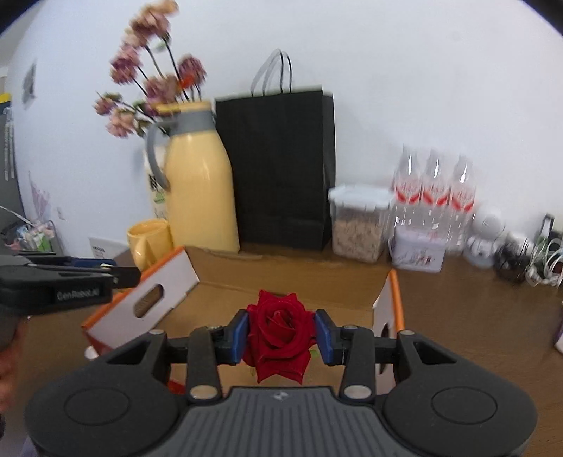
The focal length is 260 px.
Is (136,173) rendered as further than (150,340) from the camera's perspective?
Yes

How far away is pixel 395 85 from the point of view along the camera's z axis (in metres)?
0.44

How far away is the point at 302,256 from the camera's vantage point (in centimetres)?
53.3

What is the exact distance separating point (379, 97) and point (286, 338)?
1.804 ft

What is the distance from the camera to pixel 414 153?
1.533 feet

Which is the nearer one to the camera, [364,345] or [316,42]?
[364,345]

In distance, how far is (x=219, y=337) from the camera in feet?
0.33

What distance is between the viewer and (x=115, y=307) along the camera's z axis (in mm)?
280

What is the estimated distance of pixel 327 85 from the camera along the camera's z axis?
0.49 metres

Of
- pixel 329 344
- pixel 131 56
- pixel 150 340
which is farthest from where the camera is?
pixel 131 56

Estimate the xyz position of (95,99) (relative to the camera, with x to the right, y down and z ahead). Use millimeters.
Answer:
(-780, -646, 739)

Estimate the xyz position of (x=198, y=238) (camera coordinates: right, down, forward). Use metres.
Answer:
(-0.157, -0.029, 0.475)

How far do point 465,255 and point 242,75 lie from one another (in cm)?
69.2

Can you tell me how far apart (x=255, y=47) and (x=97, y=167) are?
0.84 m

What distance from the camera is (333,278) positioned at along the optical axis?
35.9 cm

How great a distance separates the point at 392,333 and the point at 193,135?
1.418ft

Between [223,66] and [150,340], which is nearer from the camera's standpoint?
[150,340]

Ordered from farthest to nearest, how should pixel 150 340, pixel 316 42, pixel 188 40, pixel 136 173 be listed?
pixel 136 173 > pixel 188 40 > pixel 316 42 > pixel 150 340

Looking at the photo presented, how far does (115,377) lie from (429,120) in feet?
2.03

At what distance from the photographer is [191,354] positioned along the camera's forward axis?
0.07 meters

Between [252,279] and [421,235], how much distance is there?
326 millimetres

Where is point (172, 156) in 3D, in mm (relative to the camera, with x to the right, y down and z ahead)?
(-195, -175, 416)

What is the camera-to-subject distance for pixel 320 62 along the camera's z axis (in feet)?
1.54
